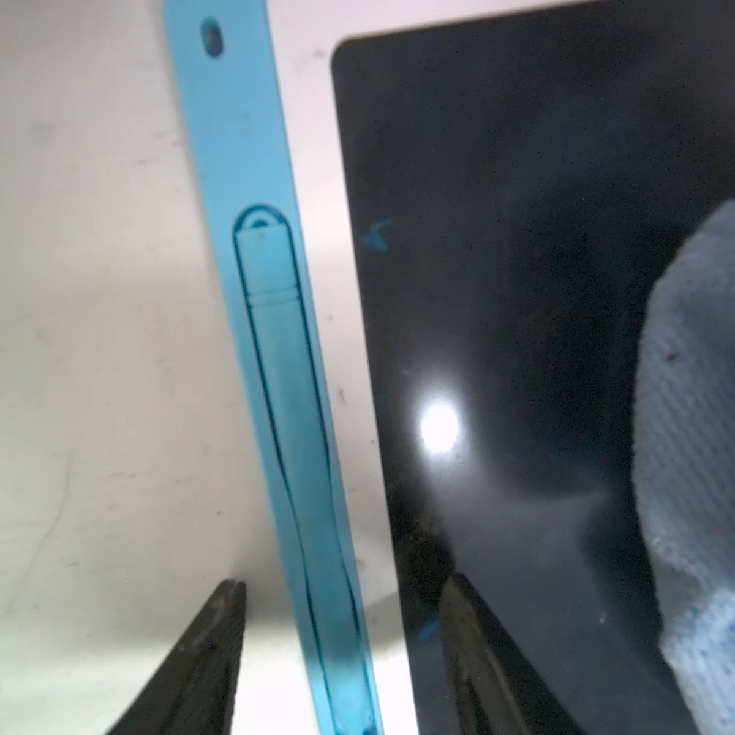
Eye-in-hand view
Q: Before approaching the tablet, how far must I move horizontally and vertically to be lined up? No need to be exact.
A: 22 mm right, then 85 mm up
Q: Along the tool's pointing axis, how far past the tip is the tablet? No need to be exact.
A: About 12 mm
